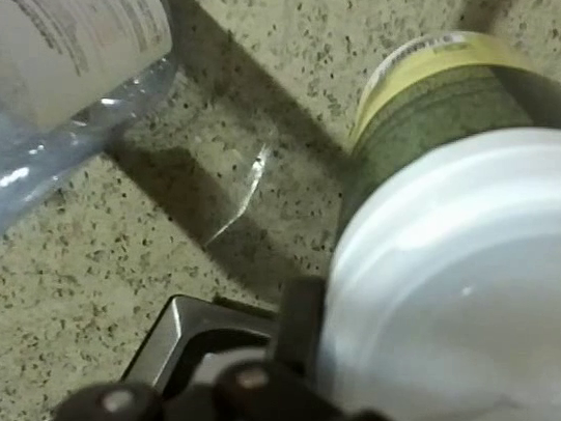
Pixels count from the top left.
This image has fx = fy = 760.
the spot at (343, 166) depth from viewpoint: 0.359m
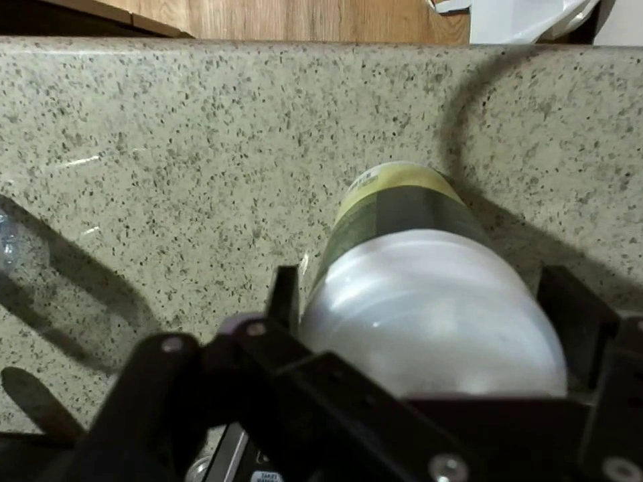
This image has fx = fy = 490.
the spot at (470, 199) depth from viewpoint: 0.343m
